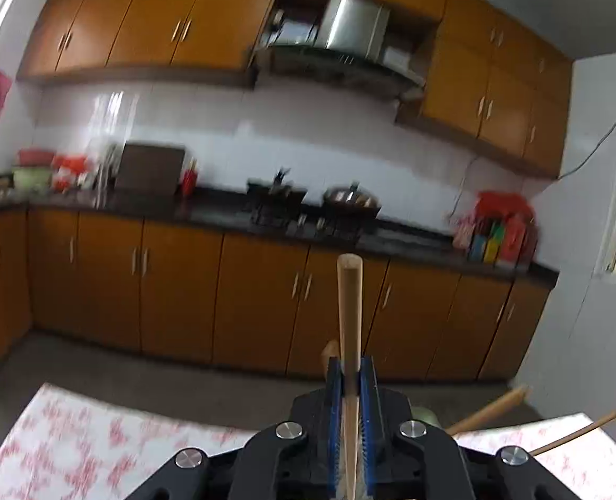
Question: Estimate how far from the lens pixel (174,299) is. Give it in meters.
Answer: approx. 1.39 m

Question: Next: pixel (87,223) or pixel (192,476), which is closer to the camera?
Answer: pixel (192,476)

Question: Estimate how far from the lens pixel (427,390) is. Give it in meters.
Answer: approx. 1.64 m

Question: Determine whether pixel (481,109) is located at a distance greater than 1 m from the camera. Write 1 for yes and 0 for no.
Answer: 1

Question: From this vantage point, how far off is pixel (153,104)? Give it in meters.
Answer: approx. 1.69 m

